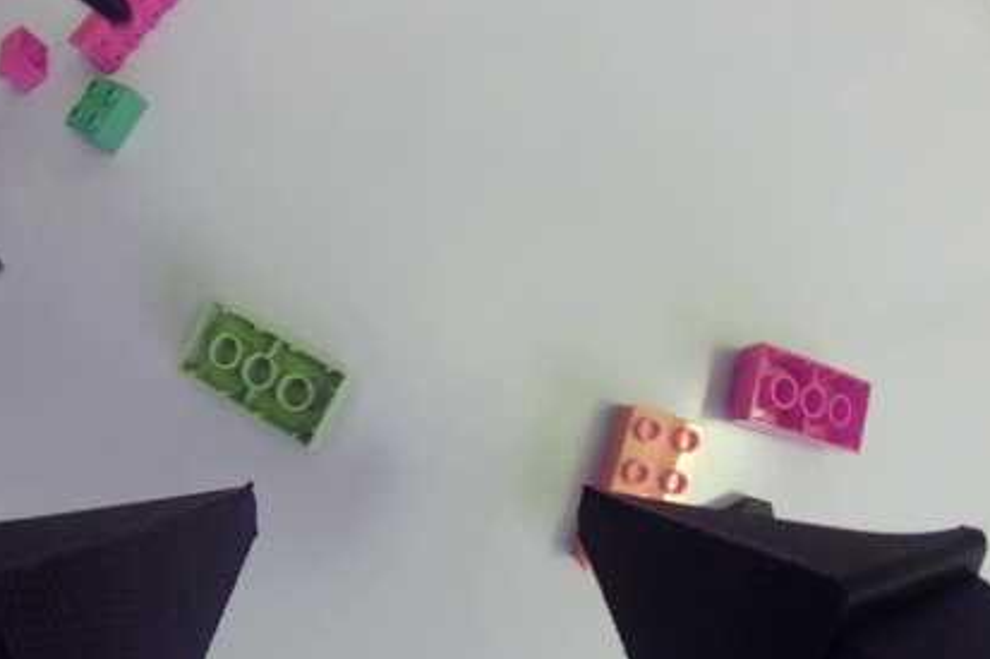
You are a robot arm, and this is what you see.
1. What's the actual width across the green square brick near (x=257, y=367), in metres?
0.029
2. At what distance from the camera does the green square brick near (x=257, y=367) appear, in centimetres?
19.8
